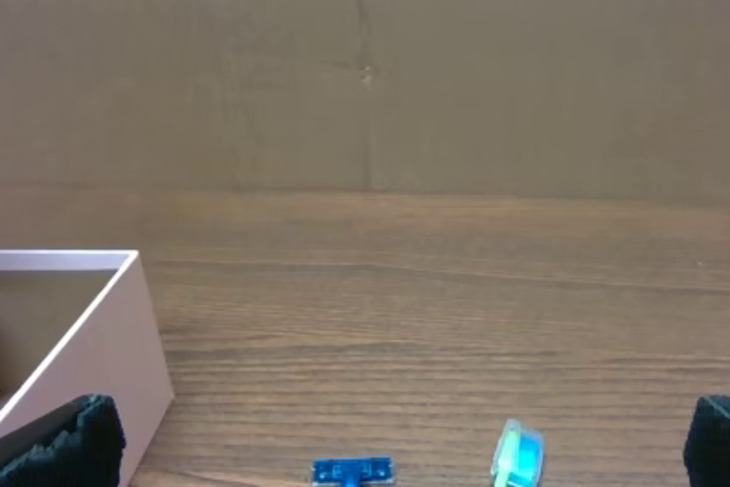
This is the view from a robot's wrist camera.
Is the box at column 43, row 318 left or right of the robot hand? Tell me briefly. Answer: I'm going with left.
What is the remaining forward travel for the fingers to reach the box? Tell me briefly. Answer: Approximately 209mm.
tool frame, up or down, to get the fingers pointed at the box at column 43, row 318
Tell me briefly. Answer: The gripper should go down.
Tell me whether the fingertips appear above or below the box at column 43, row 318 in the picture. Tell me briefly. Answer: The fingertips appear below the box at column 43, row 318 in the picture.
